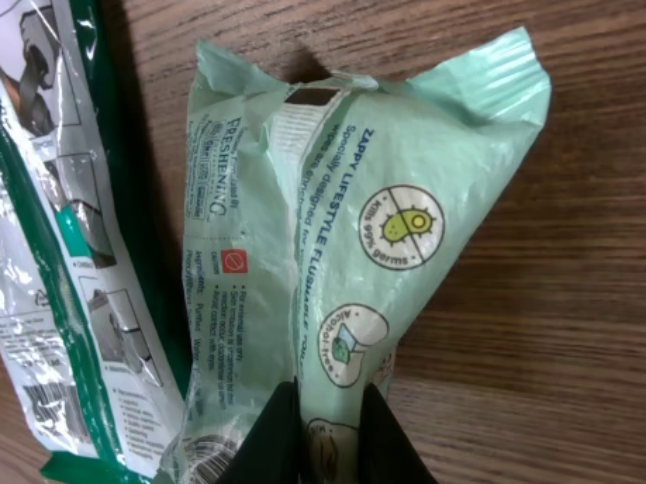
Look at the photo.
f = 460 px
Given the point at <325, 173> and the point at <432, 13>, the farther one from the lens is the point at <432, 13>.
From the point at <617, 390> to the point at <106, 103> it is 16.5 cm.
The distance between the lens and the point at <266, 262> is 8.5 cm.
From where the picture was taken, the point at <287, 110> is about 7.7 cm away.
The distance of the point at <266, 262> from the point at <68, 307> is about 15.2 cm.
